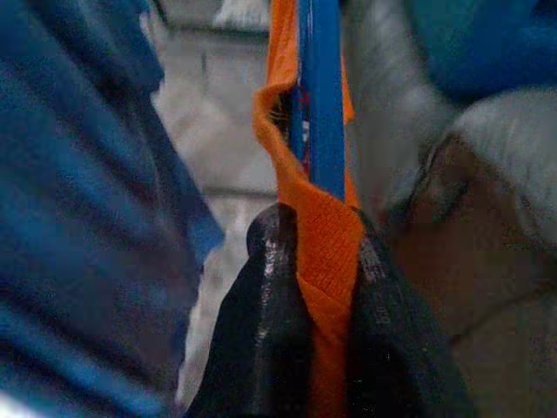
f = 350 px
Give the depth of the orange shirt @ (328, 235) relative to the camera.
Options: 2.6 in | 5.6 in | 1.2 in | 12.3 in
2.6 in
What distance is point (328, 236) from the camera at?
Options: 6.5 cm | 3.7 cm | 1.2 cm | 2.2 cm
6.5 cm
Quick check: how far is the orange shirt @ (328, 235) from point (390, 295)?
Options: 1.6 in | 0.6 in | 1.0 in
0.6 in
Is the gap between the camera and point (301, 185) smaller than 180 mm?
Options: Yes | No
Yes
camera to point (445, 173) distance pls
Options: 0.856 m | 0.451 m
0.451 m
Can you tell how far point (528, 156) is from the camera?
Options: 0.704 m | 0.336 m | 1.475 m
0.336 m
